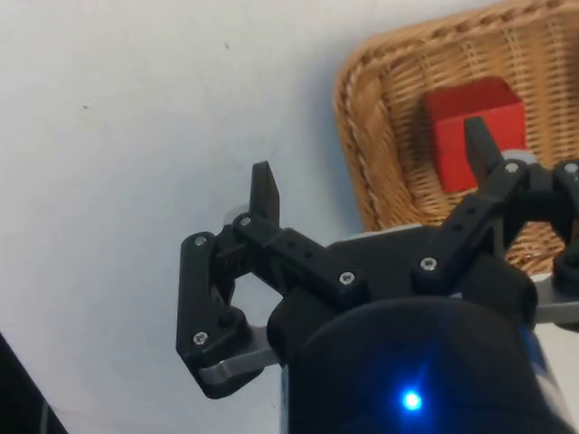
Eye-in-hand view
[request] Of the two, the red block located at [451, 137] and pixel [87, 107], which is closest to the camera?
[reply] red block located at [451, 137]
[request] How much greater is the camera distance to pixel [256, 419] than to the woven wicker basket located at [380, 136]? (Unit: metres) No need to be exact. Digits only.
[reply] 0.22
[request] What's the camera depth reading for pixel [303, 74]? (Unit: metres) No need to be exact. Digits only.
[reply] 0.38
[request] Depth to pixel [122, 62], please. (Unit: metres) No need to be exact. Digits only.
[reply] 0.38
